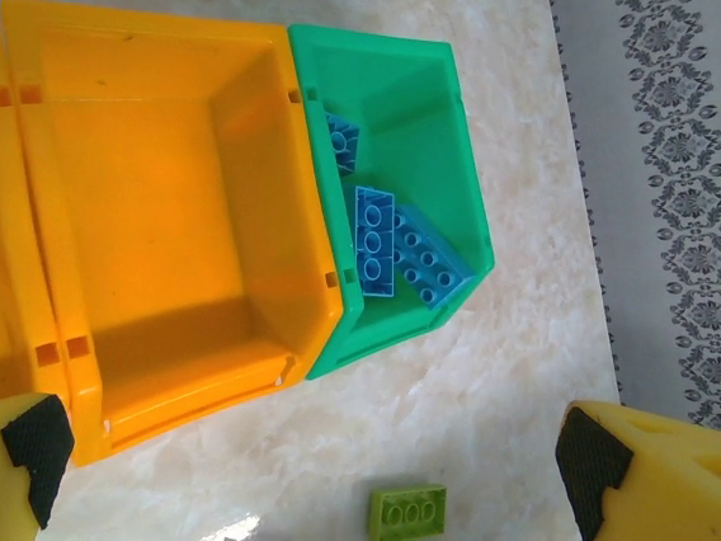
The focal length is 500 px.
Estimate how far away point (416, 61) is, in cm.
29.9
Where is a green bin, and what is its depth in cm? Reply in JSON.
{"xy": [418, 97], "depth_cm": 32.0}
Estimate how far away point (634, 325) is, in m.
0.58
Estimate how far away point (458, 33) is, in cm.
44.1
